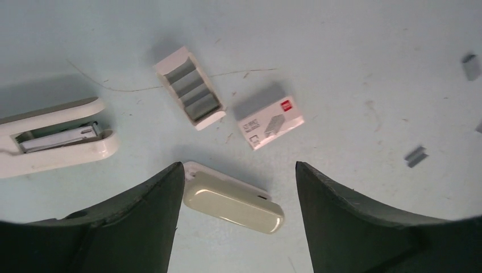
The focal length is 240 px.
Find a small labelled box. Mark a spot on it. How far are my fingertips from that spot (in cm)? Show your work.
Where the fingertips would meet: pixel (239, 166), depth ≈ 14.9 cm
Small labelled box: pixel (278, 118), depth ≈ 21.6 cm
Forward = object depth − fingertip depth = 21.6 − 14.9 = 6.7 cm
Right of the fingertips ≈ 3.4 cm
Down from the fingertips ≈ -3.5 cm
Total distance = √(forward² + right² + down²) = √(6.7² + 3.4² + (-3.5)²) = 8.3 cm
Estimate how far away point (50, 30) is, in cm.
17.4
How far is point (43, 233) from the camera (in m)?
0.04
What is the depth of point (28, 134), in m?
0.18
